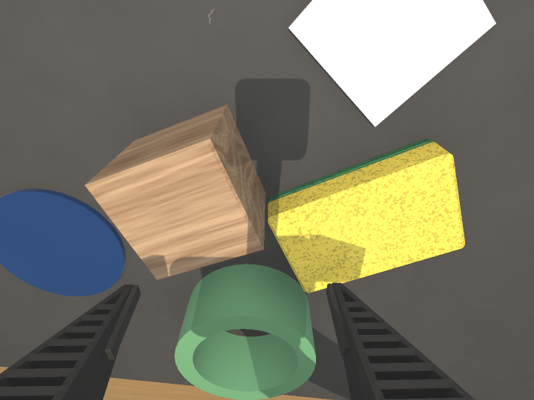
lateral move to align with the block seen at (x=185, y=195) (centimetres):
left 2.2
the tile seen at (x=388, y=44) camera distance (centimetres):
15.5
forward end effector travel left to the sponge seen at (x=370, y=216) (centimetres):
5.9
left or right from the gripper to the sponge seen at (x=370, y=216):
right
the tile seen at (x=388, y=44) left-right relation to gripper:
right
